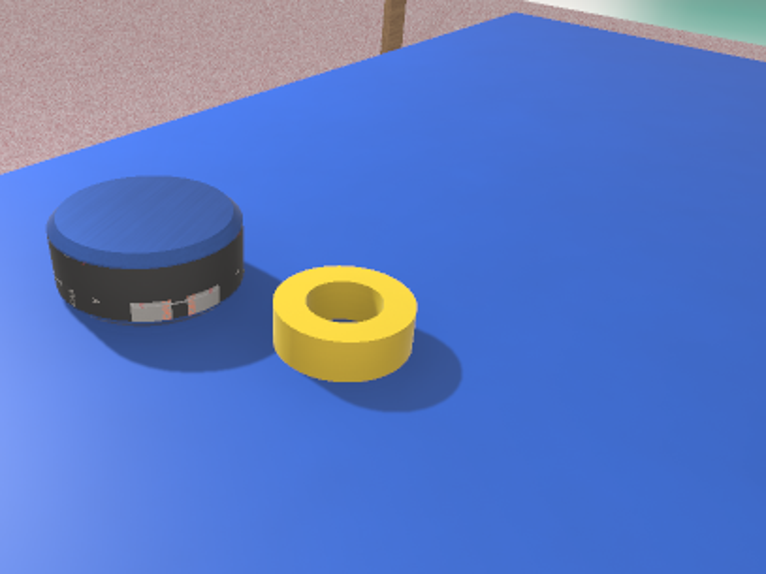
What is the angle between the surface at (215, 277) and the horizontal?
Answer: 90°.
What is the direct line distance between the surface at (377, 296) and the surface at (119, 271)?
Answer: 105 mm.
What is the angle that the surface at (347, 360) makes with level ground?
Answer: 90°.
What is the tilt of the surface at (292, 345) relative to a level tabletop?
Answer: 90°.
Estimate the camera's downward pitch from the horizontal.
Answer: 30°.
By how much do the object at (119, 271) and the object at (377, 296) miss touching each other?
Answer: 26 mm.
